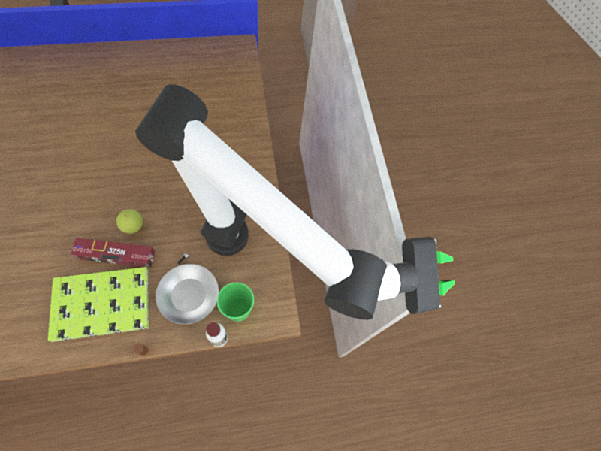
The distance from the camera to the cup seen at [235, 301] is 105.5 cm.
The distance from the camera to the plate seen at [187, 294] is 105.3 cm.
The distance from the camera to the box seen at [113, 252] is 104.8 cm.
